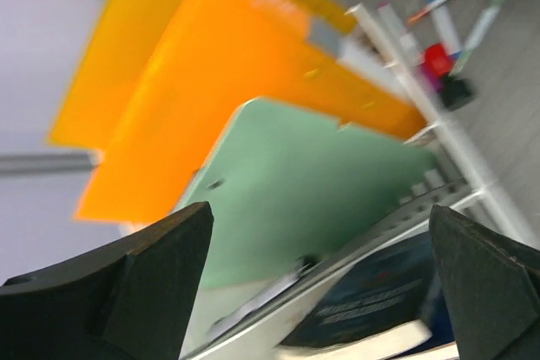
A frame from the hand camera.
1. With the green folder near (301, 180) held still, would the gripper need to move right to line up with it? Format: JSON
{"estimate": false}
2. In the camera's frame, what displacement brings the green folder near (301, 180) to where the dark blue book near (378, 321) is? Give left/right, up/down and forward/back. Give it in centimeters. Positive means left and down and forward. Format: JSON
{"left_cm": -6.4, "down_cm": 12.0, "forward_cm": 1.4}
